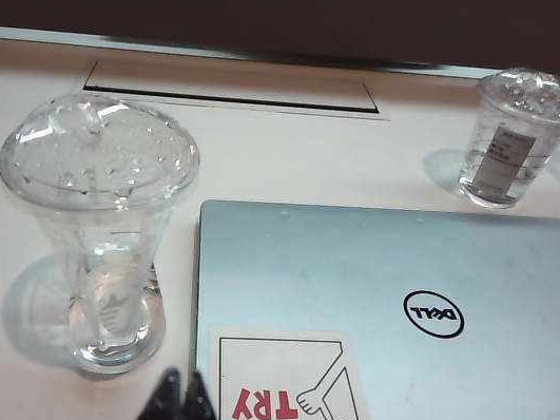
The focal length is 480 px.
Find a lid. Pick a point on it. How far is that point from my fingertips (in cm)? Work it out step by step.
Where the fingertips would meet: at (184, 388), depth ≈ 9.5 cm
Lid: at (90, 150), depth ≈ 22.3 cm
Ahead = object depth − fingertip depth = 22.3 − 9.5 = 12.8 cm
Right of the fingertips ≈ -5.7 cm
Down from the fingertips ≈ -5.9 cm
Total distance = √(ahead² + right² + down²) = √(12.8² + (-5.7)² + (-5.9)²) = 15.2 cm
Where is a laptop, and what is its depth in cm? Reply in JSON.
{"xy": [444, 300], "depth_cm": 34.2}
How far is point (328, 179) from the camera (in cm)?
48.6
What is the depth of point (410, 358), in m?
0.302
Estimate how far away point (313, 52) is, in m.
0.709
